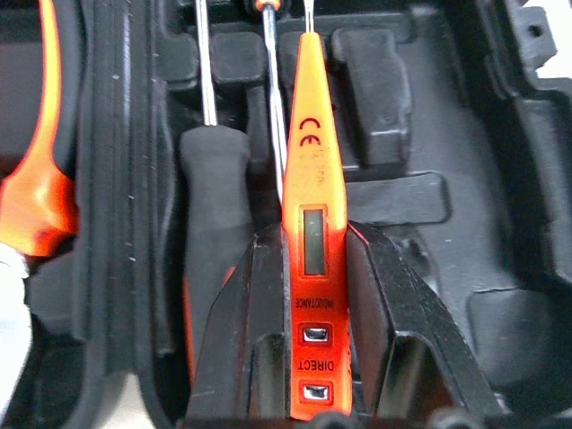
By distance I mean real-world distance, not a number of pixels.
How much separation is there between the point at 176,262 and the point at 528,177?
11.9 centimetres

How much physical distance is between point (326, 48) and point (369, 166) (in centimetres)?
4.6

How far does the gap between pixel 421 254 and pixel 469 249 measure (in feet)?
0.096

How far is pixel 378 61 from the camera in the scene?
121 mm

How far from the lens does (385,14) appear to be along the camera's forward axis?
14.4 cm

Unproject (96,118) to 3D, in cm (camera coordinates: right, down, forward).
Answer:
(-5.6, -2.9, 10.6)

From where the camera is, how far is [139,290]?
0.097 metres

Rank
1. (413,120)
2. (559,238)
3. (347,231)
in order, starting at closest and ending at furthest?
1. (347,231)
2. (559,238)
3. (413,120)

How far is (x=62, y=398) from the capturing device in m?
0.098

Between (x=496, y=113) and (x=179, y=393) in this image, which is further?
(x=496, y=113)

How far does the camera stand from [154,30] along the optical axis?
118mm

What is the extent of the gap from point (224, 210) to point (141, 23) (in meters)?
0.068

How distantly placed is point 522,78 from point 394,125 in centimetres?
4.8

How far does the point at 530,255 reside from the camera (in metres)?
0.119

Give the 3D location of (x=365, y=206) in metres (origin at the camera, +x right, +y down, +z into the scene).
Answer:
(0.028, -0.003, 0.128)

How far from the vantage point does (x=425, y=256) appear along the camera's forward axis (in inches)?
4.23

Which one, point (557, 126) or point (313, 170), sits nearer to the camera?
point (313, 170)

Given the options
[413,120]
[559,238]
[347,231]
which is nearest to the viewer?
[347,231]

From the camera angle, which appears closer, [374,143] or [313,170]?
[313,170]

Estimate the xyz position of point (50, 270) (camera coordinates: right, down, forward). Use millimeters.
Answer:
(-67, 16, 101)

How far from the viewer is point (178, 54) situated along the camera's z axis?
0.117 m

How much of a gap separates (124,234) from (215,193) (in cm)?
2.8

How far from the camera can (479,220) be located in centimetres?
12.7
